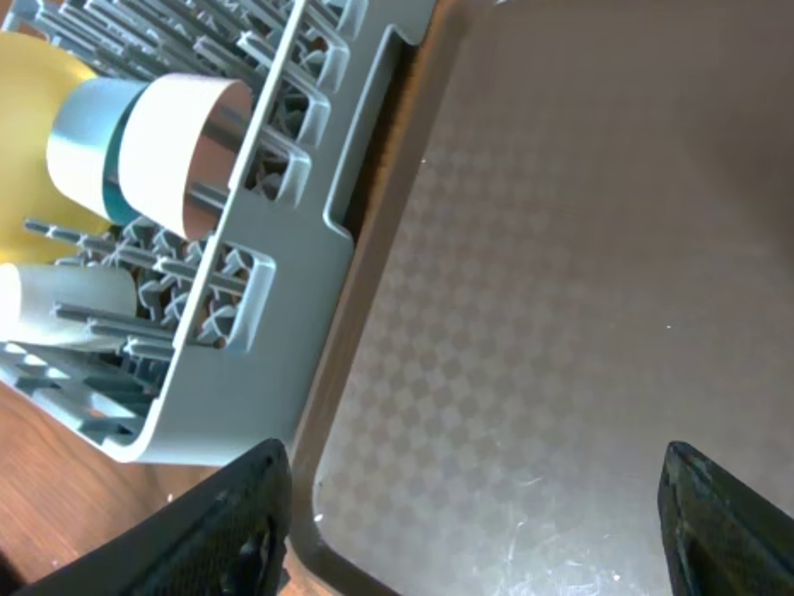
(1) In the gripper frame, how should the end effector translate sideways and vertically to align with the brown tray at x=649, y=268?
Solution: It's 3.7 inches right and 1.6 inches down.
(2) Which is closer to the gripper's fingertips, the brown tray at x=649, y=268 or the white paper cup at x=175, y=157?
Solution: The answer is the brown tray.
